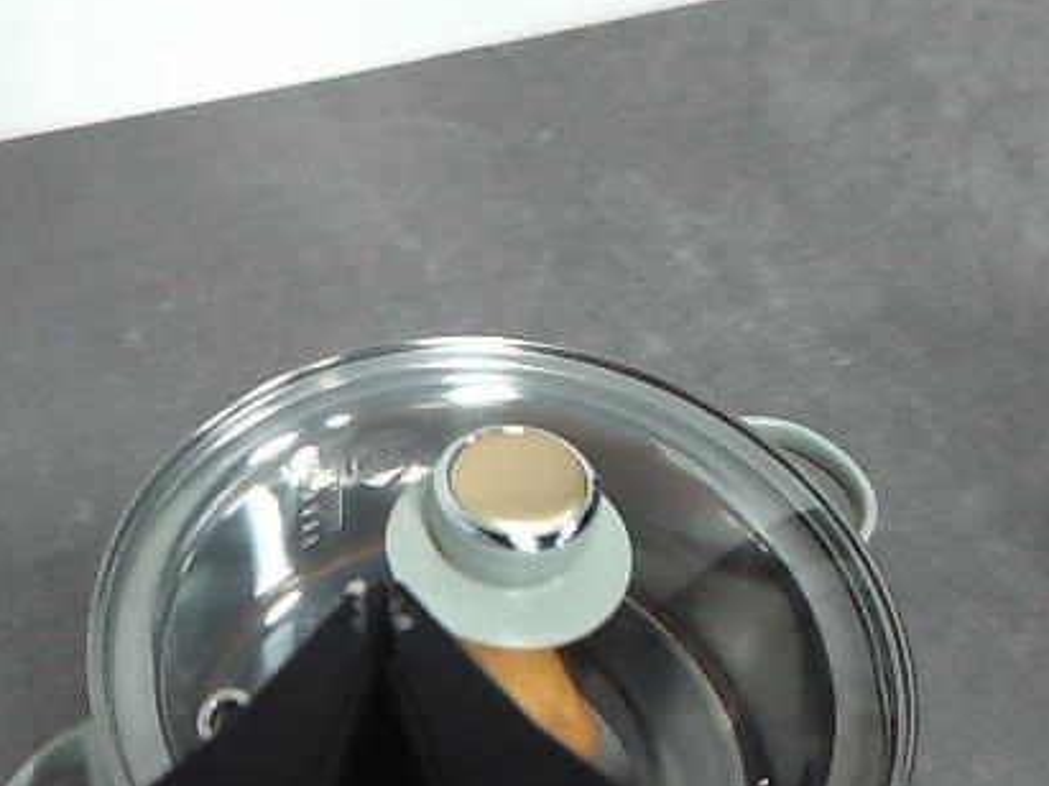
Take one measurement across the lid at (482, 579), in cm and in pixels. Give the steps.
Actual span ~ 24.2 cm
Edge pixels: (112, 555), (888, 606)
Apparent span = sqrt((888 - 112)**2 + (606 - 555)**2) = 778 px
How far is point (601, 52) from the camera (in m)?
0.886
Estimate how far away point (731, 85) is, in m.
0.855
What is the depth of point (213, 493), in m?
0.390
